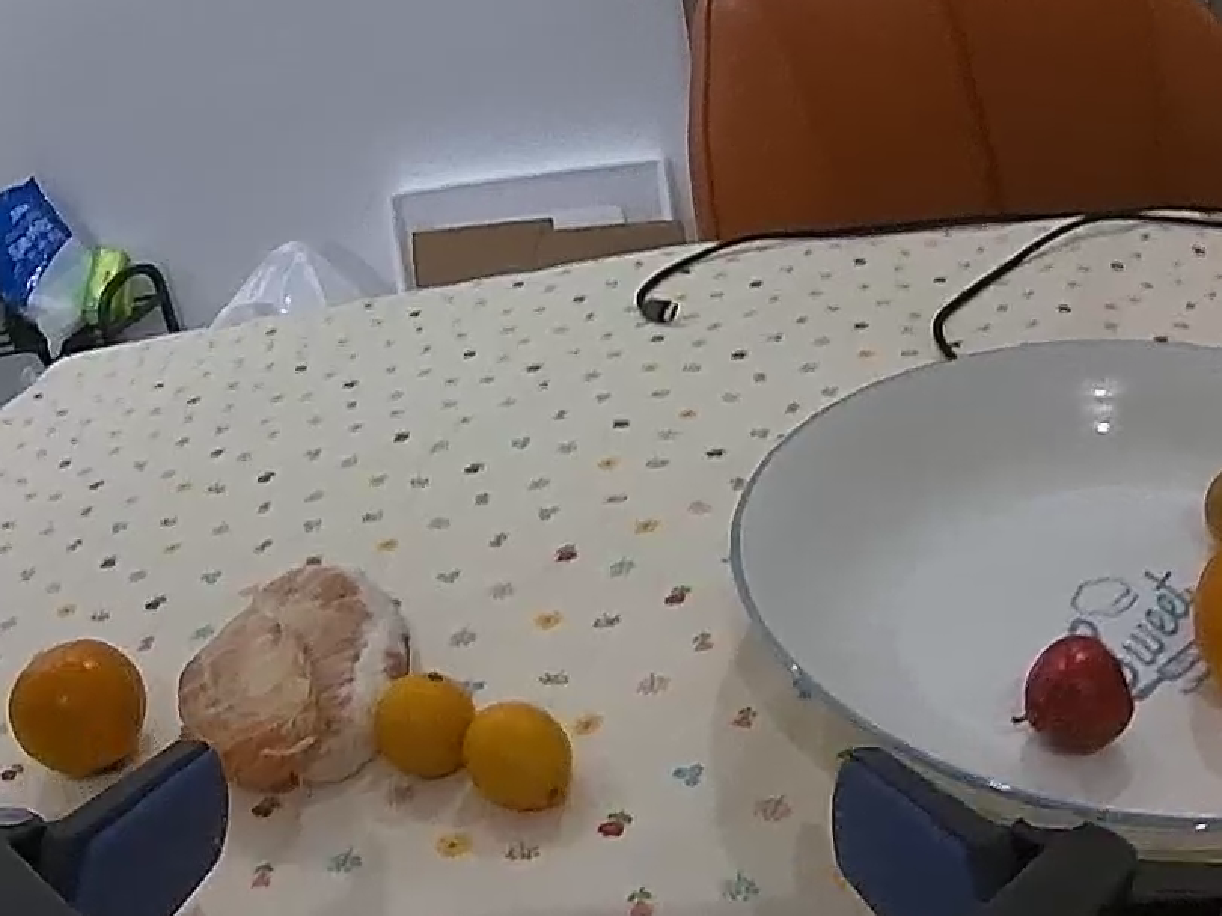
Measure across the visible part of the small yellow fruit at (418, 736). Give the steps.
Real size ~ 2.5 cm
Edges: (409, 775), (434, 674)
Size in the image = sqrt((434 - 409)**2 + (775 - 674)**2) = 104 px
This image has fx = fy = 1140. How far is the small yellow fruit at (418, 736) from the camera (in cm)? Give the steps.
Depth = focal length * real size / size in the image = 1140 * 2.5 / 104 = 27.4 cm
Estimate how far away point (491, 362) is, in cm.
50.7
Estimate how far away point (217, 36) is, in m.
1.740
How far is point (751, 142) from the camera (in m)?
0.622
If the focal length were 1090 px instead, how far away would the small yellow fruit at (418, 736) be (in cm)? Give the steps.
Depth = focal length * real size / size in the image = 1090 * 2.5 / 104 = 26.2 cm
